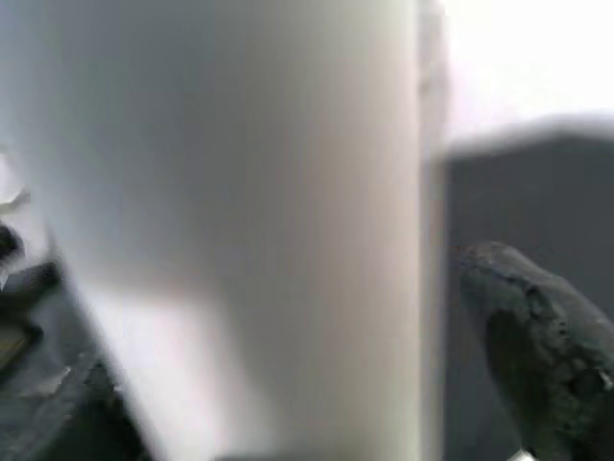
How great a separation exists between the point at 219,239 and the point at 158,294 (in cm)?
1.6

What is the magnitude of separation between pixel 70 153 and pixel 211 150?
0.067 feet

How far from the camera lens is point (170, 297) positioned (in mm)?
70

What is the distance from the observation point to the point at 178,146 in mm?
61

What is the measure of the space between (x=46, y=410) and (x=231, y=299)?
0.033 m

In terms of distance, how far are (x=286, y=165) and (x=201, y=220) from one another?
1.7 cm

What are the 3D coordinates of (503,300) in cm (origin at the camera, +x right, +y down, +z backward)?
(3.3, 1.2, -6.5)

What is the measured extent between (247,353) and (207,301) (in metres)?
0.012

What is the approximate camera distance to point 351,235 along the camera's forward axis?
0.204ft

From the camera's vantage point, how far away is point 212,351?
0.236ft

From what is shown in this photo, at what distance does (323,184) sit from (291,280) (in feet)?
0.057

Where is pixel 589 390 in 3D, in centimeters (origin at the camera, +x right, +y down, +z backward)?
(4.4, 2.5, -6.0)

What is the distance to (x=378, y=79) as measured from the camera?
0.058 meters

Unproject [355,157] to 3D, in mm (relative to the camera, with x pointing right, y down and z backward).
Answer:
(7, -11, -59)

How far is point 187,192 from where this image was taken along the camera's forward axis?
0.064 metres

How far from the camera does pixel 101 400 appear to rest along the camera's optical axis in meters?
0.065

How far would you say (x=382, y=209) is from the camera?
6.1 cm

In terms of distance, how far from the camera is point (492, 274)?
7.3 cm
